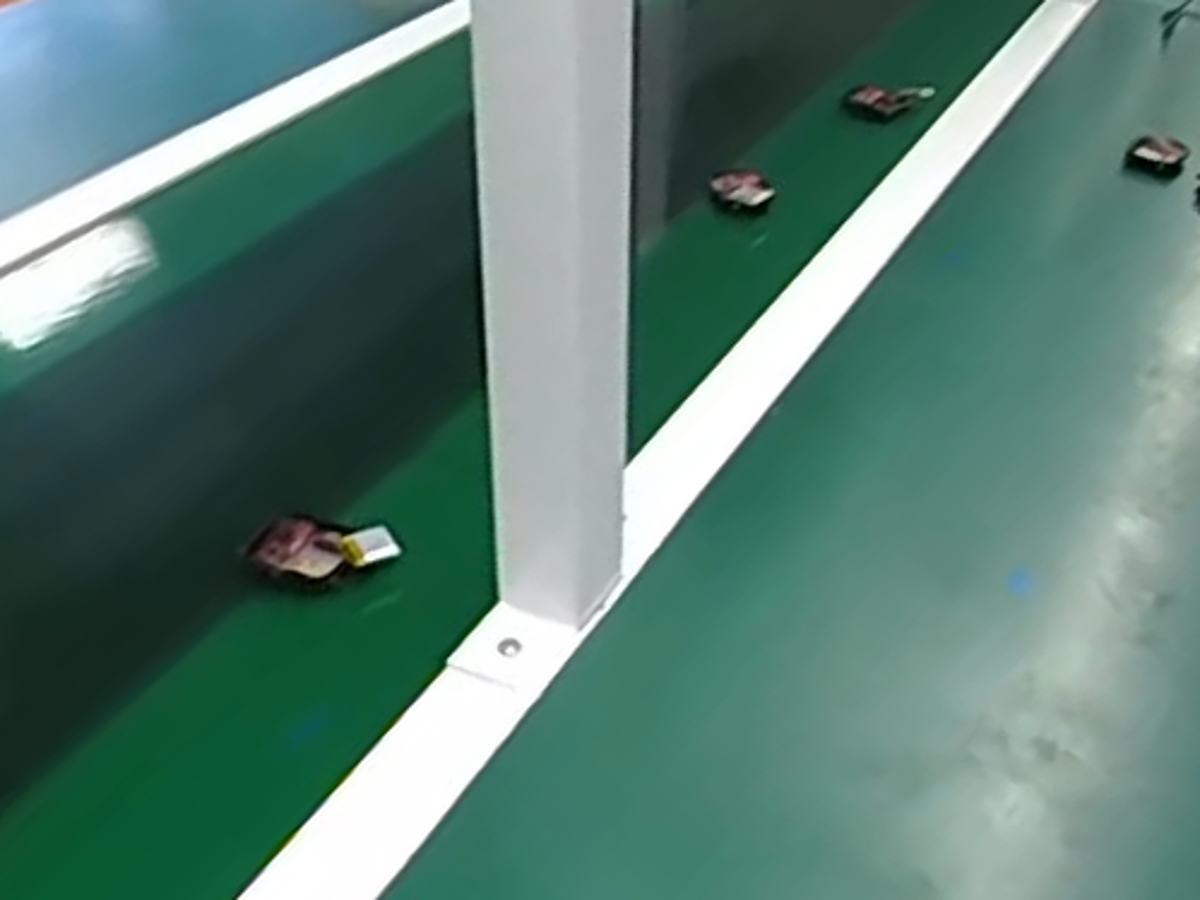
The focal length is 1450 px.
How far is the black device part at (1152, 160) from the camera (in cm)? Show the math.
Edge pixels: (1123, 157), (1188, 157)
Real size ~ 4.5 cm
Size in the image = 1188 - 1123 = 65 px
Depth = focal length * real size / size in the image = 1450 * 4.5 / 65 = 100.4 cm
